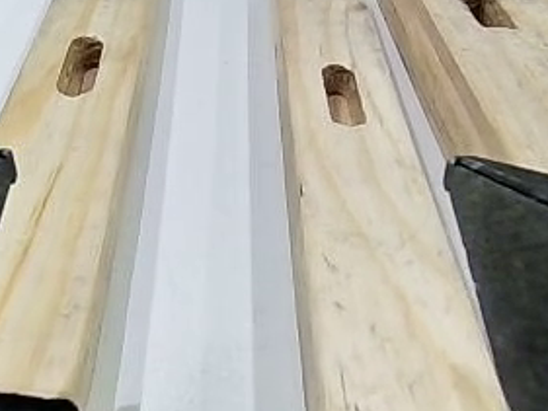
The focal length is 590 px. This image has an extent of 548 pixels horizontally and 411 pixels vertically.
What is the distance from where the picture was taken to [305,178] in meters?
0.155

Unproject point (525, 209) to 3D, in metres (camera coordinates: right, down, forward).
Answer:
(0.032, 0.000, 0.076)

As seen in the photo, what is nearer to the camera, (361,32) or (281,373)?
(281,373)

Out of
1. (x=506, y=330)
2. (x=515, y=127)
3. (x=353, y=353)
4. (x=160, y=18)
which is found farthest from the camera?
(x=160, y=18)

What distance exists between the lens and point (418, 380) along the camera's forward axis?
0.385 feet

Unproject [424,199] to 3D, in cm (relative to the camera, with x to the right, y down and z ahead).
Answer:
(3.8, -0.2, 15.4)

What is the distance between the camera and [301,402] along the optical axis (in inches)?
5.48

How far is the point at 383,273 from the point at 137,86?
0.300ft

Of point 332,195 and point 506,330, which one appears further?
point 332,195

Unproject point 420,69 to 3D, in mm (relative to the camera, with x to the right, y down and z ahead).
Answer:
(53, -50, 214)

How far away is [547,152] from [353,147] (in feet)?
0.177

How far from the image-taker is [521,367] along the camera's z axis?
0.079 meters

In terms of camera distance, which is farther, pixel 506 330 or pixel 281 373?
pixel 281 373

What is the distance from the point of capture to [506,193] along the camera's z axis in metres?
0.081

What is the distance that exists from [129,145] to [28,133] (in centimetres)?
2.7

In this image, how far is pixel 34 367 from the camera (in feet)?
0.349

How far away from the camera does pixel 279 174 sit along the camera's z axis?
18.7cm

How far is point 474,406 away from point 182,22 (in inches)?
7.43

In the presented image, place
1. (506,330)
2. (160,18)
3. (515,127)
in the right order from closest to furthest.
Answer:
1. (506,330)
2. (515,127)
3. (160,18)

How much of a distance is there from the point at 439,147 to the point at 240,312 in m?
0.093

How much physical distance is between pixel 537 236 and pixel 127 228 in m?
0.116

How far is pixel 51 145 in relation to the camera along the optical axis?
14.7 centimetres

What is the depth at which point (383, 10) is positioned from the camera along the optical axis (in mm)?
258
